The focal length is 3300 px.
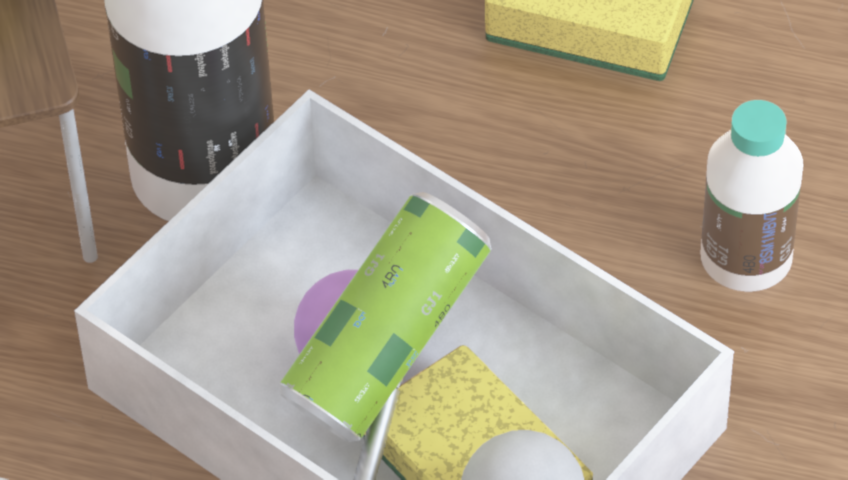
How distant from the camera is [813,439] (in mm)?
1837

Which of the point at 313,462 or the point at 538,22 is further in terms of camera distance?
the point at 538,22

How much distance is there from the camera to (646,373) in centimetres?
185.1

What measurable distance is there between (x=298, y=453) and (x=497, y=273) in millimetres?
200

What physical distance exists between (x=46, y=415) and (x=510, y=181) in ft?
1.02

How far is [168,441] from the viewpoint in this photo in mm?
1842

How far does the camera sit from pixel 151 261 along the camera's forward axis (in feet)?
6.04

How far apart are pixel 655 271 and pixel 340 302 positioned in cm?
22.4

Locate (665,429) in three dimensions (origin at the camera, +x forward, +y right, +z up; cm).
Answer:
(175.7, 12.9, -10.1)

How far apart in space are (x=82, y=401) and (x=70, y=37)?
27.3 centimetres

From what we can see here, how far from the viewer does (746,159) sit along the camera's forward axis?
1823 mm

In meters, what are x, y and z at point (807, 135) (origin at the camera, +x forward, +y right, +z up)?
(1.968, 0.229, 0.062)

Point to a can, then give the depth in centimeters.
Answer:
[385,316], 176.1 centimeters

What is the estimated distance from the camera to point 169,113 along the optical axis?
6.084 feet

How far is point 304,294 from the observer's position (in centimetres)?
190.1

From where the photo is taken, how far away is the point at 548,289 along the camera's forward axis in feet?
6.11

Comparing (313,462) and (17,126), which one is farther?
(17,126)
